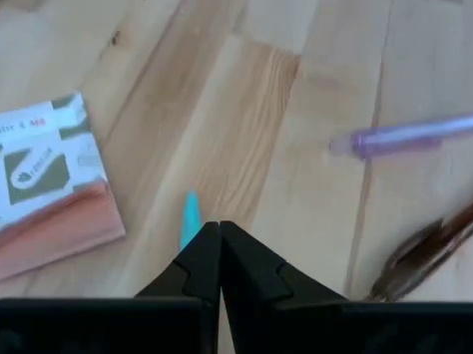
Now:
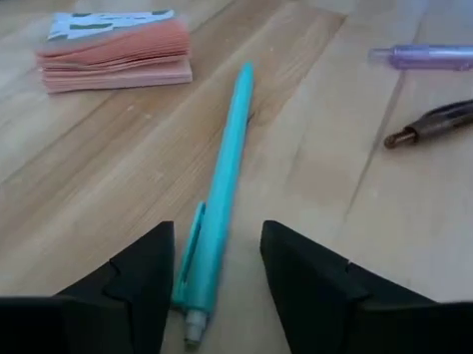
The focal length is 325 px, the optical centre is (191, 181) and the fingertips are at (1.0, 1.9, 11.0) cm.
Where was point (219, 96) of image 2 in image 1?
[164, 254]
